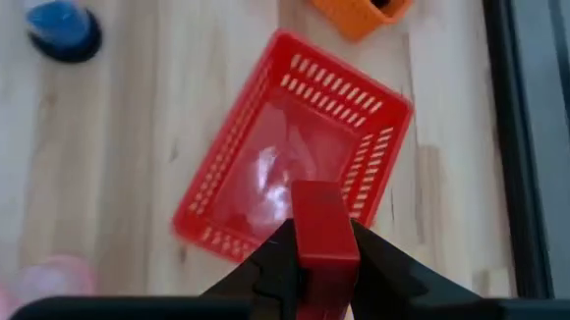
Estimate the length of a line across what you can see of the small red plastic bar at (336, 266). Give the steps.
Physical size ≈ 1.4 cm
Opposite edges: (302, 267), (358, 266)
Size in pixels = √((358 − 302)² + (267 − 266)²) = 56 px
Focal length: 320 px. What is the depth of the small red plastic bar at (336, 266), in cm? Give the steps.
Depth = focal length × physical size ÷ size in pixels = 320 × 1.4 ÷ 56 = 8.0 cm
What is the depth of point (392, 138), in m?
0.231
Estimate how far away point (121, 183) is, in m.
0.229
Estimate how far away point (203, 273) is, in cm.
23.3
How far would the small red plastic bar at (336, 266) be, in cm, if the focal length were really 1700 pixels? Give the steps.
Depth = focal length × physical size ÷ size in pixels = 1700 × 1.4 ÷ 56 = 42.5 cm
